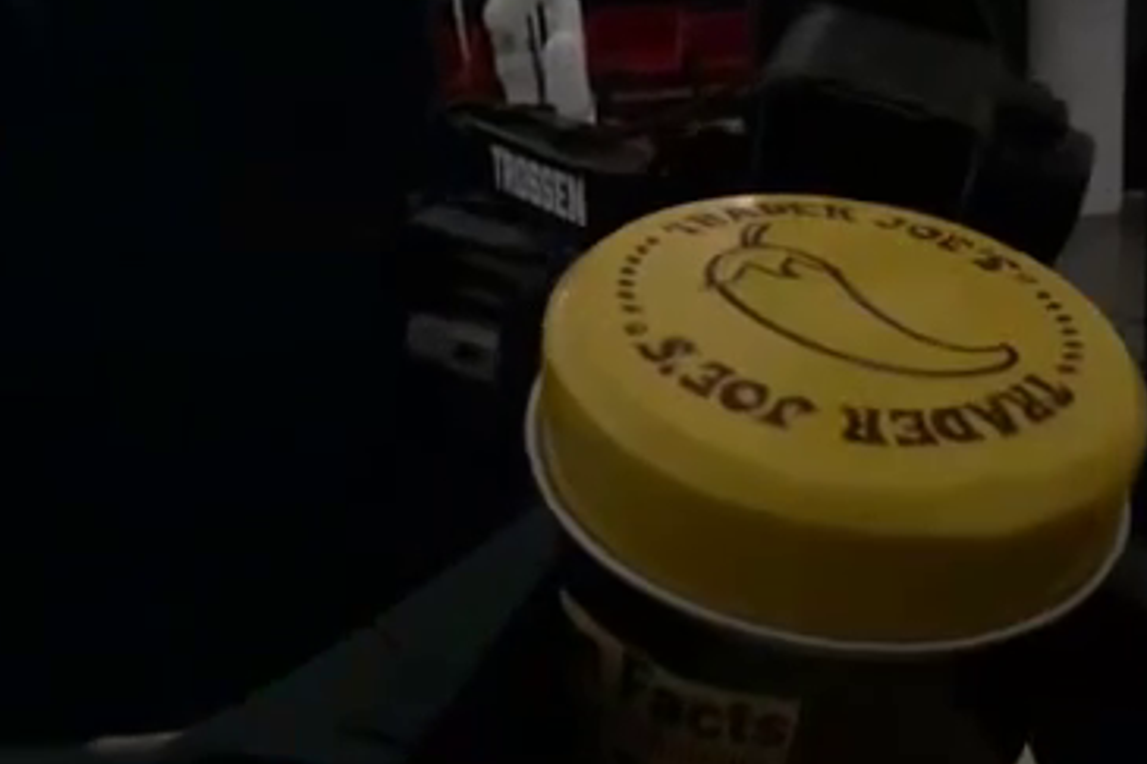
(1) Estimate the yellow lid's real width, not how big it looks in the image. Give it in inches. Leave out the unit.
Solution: 1.7
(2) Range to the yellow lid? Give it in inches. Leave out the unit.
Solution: 2.8
